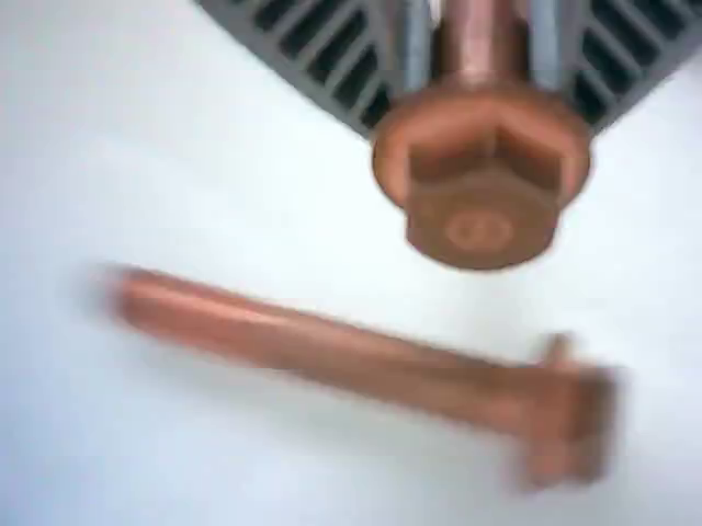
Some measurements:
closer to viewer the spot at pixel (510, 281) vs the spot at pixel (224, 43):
spot at pixel (224, 43)
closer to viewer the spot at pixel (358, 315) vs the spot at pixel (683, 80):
spot at pixel (683, 80)
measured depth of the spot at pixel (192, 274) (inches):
6.6
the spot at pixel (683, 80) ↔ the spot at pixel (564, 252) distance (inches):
2.3
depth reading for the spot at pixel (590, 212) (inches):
6.2
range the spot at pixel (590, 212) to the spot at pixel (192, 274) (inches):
5.1
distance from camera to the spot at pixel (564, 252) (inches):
6.5
